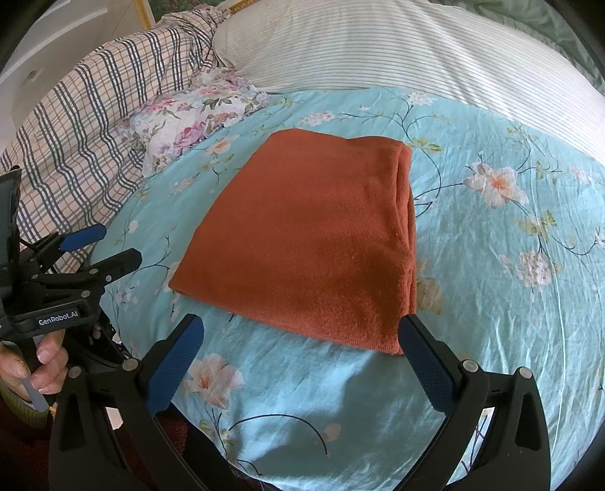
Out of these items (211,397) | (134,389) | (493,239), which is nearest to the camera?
(134,389)

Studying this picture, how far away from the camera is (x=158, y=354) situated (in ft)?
0.231

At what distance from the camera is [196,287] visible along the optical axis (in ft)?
0.694

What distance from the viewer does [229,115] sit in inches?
22.06

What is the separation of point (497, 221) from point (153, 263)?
451 mm

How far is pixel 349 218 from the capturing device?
21.6cm

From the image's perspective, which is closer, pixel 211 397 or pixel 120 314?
pixel 211 397

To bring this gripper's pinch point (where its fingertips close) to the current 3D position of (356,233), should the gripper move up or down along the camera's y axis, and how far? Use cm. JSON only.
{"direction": "up", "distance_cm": 5.2}

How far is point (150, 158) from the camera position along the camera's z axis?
0.513 metres

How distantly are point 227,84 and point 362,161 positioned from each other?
624 millimetres

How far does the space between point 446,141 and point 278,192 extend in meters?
0.303

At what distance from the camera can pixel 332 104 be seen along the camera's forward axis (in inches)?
17.98

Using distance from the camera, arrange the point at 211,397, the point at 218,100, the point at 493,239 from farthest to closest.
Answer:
the point at 218,100 → the point at 493,239 → the point at 211,397

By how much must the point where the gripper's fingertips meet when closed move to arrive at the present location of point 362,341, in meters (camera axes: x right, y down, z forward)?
(0.040, 0.024, 0.015)

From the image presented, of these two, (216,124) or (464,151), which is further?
(216,124)

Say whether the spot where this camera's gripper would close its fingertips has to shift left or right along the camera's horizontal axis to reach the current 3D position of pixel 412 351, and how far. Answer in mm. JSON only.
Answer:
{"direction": "right", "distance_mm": 49}

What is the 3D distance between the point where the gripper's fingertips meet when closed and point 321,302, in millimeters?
41

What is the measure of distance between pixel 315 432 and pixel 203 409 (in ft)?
0.329

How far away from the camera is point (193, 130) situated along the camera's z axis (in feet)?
1.762

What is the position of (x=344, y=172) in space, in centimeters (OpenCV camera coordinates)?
(4.9, -8.8, 25.3)

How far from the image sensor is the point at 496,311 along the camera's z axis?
0.136 m

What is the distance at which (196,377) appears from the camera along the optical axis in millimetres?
176

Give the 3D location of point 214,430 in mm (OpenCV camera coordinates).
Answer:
(-75, 156, 148)

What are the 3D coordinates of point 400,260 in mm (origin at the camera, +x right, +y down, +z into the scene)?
(75, 7, 167)

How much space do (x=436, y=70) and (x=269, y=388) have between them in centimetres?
61.9

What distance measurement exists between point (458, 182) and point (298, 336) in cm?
28.7
